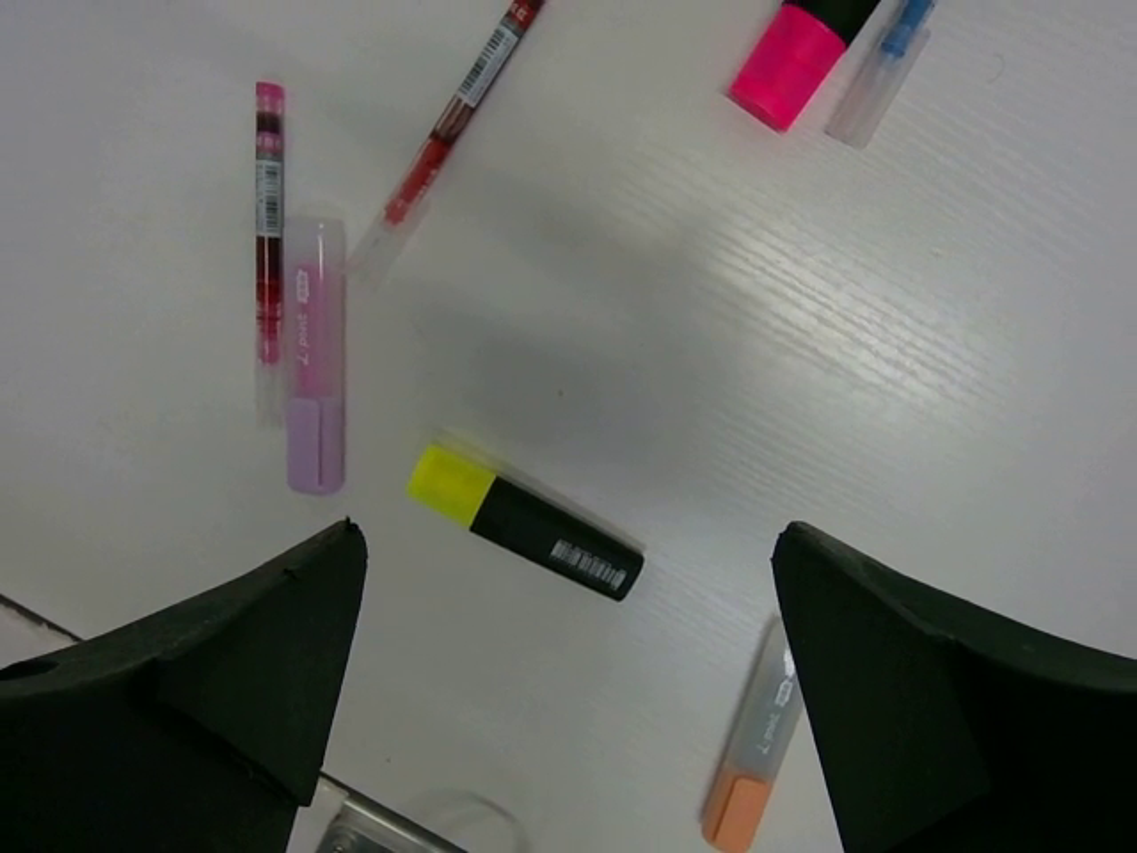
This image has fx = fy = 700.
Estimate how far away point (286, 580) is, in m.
0.11
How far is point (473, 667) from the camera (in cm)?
33.1
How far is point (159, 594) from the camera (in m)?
0.34
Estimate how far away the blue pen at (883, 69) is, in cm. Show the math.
True span ≈ 1.6 cm
Edges: (865, 59), (904, 81)
Span in pixels = √((904 − 865)² + (81 − 59)²) = 45 px
Depth = focal length × true span / span in pixels = 700 × 1.6 / 45 = 24.9 cm
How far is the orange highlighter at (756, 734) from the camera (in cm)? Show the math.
True span ≈ 2.6 cm
Edges: (731, 726), (788, 746)
Span in pixels = √((788 − 731)² + (746 − 726)²) = 60 px
Depth = focal length × true span / span in pixels = 700 × 2.6 / 60 = 30.3 cm
